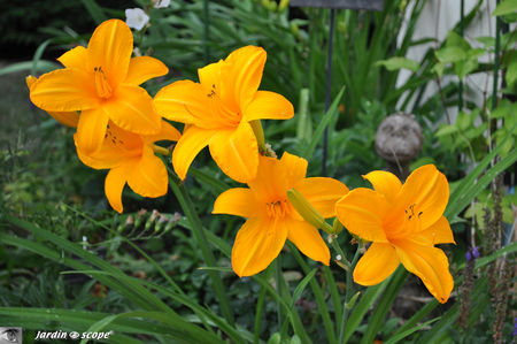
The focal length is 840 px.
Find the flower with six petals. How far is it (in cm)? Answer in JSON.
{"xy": [223, 113], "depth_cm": 71.0}
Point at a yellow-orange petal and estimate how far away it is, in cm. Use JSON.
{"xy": [64, 91], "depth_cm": 72.6}
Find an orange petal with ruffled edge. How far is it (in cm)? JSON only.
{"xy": [112, 50], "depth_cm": 73.6}
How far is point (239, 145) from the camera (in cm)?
67.1
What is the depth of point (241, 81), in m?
0.70
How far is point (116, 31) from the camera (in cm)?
74.1
